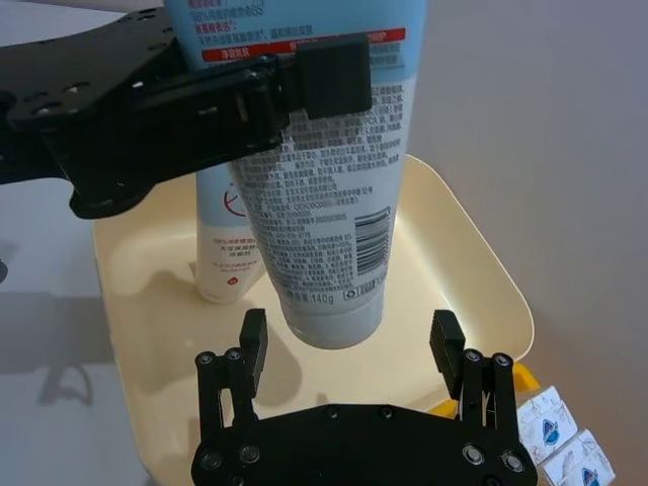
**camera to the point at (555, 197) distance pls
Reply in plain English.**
Approximately 34 cm.

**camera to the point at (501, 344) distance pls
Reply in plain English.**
Approximately 39 cm.

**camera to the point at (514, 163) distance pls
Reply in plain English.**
Approximately 37 cm.

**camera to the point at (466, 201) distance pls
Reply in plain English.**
Approximately 42 cm.

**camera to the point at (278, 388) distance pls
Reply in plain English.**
Approximately 34 cm.

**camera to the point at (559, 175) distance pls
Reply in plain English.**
Approximately 33 cm.

